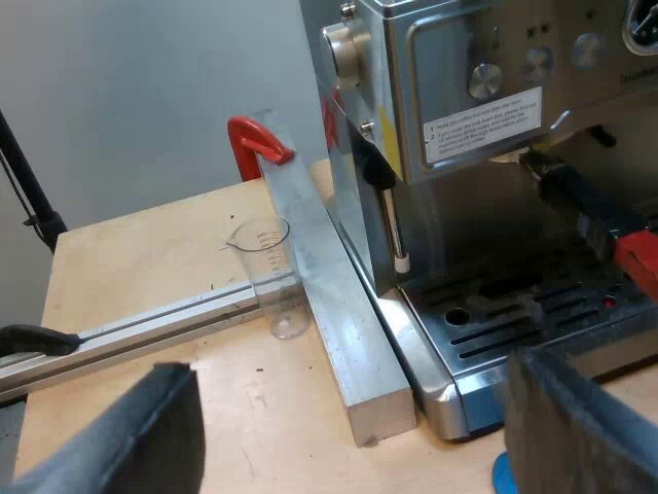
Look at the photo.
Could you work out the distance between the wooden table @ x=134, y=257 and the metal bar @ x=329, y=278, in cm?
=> 29.4 centimetres
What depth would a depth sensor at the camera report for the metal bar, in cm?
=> 58.2 centimetres
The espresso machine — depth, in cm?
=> 32.5 centimetres
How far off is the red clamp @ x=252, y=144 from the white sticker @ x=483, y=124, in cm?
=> 50.7 centimetres
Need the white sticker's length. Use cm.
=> 6.9 centimetres
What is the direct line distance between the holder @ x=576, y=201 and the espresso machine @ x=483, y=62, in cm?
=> 9.7 centimetres
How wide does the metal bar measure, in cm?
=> 5.0 centimetres
